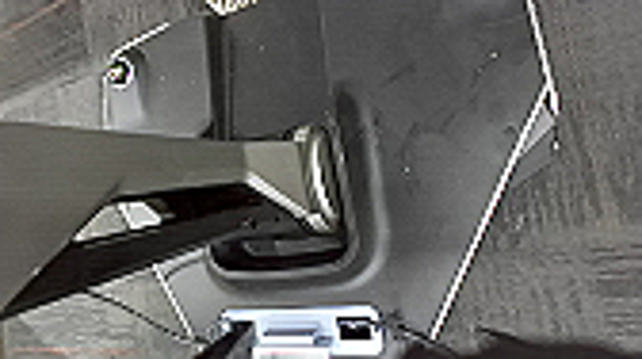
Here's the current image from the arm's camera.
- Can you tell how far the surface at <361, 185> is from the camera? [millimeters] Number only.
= 400
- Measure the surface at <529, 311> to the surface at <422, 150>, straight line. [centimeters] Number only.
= 46.6
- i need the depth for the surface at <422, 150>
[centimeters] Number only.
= 38.5
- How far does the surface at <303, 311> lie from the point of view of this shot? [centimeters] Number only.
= 42.1
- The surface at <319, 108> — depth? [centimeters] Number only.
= 46.2
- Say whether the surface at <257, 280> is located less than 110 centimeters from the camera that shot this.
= Yes.
